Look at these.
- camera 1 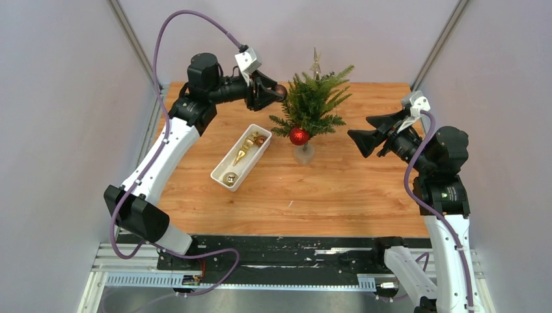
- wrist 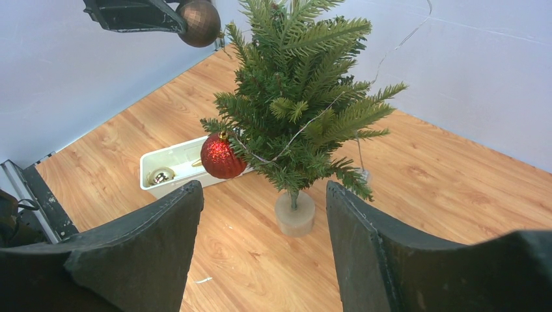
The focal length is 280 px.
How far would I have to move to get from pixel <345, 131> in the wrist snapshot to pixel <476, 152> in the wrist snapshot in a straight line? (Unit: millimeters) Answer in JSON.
{"answer_mm": 487}
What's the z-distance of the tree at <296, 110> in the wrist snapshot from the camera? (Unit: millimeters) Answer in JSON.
{"answer_mm": 249}
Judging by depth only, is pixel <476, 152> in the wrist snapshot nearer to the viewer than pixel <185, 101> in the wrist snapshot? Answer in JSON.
{"answer": true}
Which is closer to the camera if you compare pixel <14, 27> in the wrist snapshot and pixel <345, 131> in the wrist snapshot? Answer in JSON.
{"answer": "pixel <345, 131> in the wrist snapshot"}
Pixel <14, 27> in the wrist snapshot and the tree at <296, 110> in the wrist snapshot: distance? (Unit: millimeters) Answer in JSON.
{"answer_mm": 743}
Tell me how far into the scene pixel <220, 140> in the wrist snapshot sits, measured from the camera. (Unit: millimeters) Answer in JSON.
{"answer_mm": 310}
